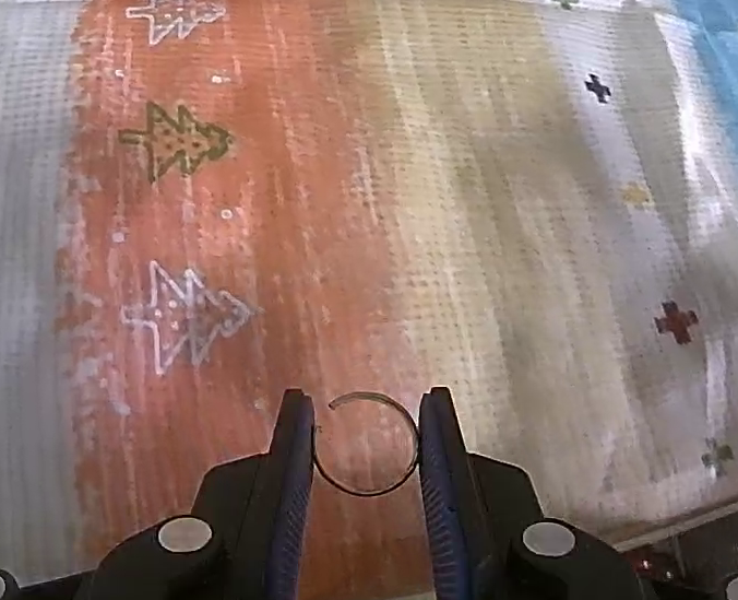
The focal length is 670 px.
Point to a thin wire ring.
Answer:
[355, 493]

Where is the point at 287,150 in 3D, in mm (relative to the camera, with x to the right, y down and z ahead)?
(-31, -56, 247)

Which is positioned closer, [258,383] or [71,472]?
[71,472]

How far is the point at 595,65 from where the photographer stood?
0.975 ft

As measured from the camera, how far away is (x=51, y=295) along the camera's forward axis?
8.01 inches

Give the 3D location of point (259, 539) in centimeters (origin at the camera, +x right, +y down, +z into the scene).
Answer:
(-1.4, 3.2, 8.4)

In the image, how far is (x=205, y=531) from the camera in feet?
0.263

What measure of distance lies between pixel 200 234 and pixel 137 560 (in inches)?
6.48

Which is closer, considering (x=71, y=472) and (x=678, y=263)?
(x=71, y=472)

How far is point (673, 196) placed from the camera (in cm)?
28.0

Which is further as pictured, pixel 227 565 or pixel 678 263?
pixel 678 263

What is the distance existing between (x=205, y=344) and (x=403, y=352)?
66 millimetres

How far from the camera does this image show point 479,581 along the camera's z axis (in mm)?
76

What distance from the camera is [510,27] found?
0.293 m

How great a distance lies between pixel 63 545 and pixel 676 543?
0.562 feet

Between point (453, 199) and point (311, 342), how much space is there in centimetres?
8.1

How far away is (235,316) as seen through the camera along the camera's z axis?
0.718 feet

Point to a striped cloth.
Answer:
(245,75)

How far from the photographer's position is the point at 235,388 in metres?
0.210
